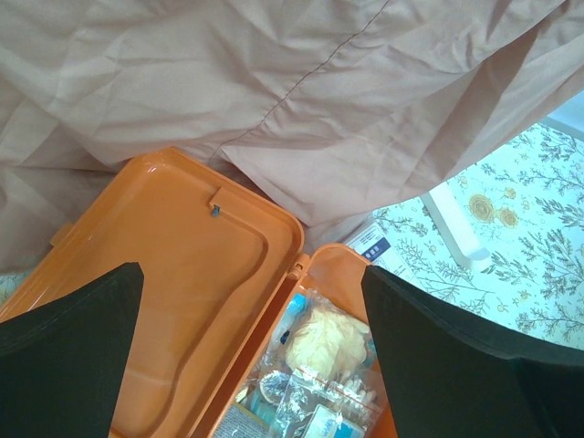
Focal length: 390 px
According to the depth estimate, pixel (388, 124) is 31.2 cm from the camera.
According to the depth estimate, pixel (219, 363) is 27.3 cm from the camera.
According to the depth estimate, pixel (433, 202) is 48.5 cm from the camera.
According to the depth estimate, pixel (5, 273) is 30.6 cm from the camera.
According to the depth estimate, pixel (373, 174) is 35.8 cm from the camera.
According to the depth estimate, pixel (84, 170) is 36.3 cm from the camera.
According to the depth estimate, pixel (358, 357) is 39.5 cm from the camera.
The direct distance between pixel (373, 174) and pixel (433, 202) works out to 16.2 cm.
